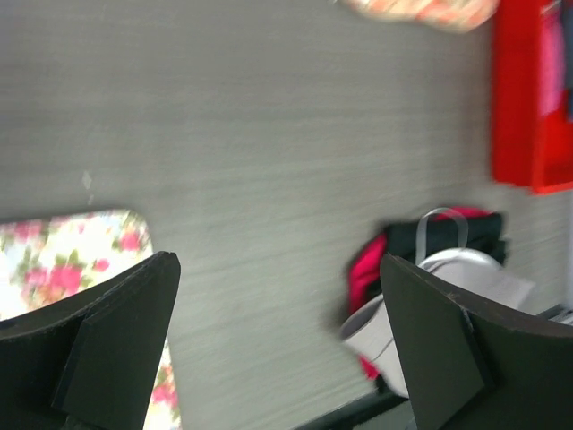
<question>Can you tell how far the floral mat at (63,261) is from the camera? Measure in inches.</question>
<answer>12.0</answer>
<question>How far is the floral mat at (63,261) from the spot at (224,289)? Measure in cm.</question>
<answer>15.5</answer>
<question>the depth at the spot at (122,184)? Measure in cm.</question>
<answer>32.4</answer>
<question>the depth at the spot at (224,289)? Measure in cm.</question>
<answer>38.2</answer>
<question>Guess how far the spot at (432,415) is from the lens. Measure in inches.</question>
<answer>3.9</answer>
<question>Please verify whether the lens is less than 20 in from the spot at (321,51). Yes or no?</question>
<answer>yes</answer>
